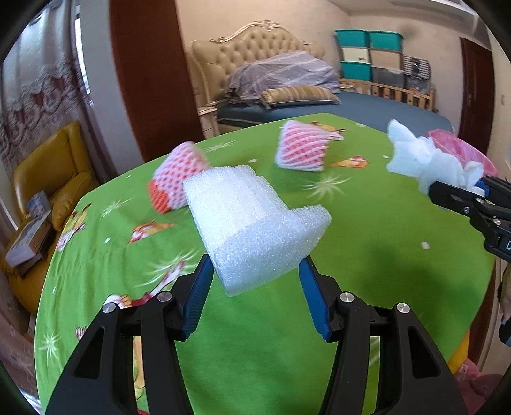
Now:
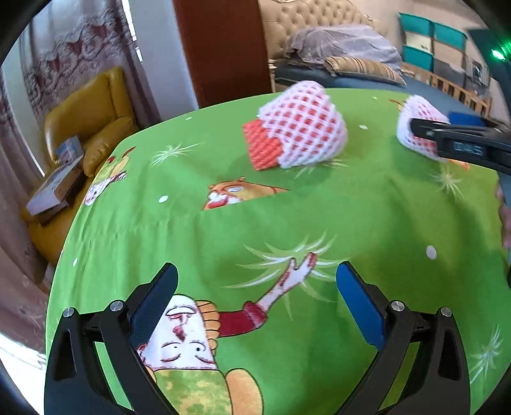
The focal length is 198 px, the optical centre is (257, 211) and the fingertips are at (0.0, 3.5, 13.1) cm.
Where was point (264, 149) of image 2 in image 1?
[160, 198]
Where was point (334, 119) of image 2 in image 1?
[195, 169]
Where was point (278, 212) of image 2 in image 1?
[168, 239]
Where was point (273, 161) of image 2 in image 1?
[167, 206]
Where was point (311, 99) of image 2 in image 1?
[179, 158]
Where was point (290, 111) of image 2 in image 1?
[168, 170]
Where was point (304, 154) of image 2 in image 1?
[182, 197]
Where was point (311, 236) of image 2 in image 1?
[184, 250]
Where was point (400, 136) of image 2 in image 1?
[278, 161]
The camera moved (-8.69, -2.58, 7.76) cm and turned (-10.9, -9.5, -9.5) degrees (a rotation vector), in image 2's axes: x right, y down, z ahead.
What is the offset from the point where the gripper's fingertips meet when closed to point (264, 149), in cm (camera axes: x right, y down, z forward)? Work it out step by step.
Same point in image 1: (160, 198)
Lens distortion: too large to triangulate
Depth by eye ≈ 16.9 cm
Right of the camera ≈ 0.7 cm
Down from the camera ≈ -5.5 cm
From the fingertips = (right, down, depth) − fingertips = (0.7, -5.5, 16.9) − (0.0, 3.5, 13.1) = (0.7, -9.0, 3.8) cm
Between the fingers? no
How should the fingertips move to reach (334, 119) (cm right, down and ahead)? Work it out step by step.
Same point in image 1: (195, 169)
Lens distortion: too large to triangulate
Depth by eye ≈ 14.0 cm
Right of the camera ≈ 6.3 cm
Down from the camera ≈ -7.5 cm
From the fingertips = (right, down, depth) − fingertips = (6.3, -7.5, 14.0) − (0.0, 3.5, 13.1) = (6.3, -11.0, 0.9) cm
Between the fingers? no
